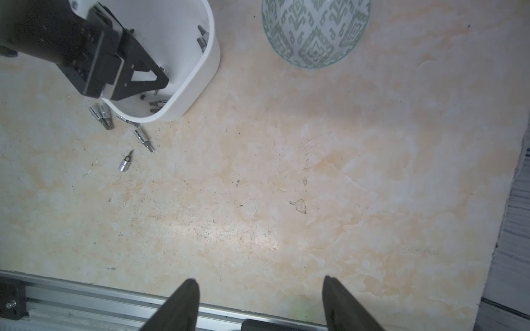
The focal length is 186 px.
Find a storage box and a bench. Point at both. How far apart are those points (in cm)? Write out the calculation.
Storage box: pixel (205, 67), depth ≈ 22.6 cm
Bench: pixel (286, 172), depth ≈ 28.2 cm
Difference in the image plane ≈ 16.0 cm
Depth difference = 28.2 − 22.6 = 5.6 cm
Total distance = √(difference in the image plane² + depth difference²) = √(16.0² + 5.6²) = 17.0 cm
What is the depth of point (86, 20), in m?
0.168
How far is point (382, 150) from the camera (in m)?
0.266
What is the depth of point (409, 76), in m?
0.253
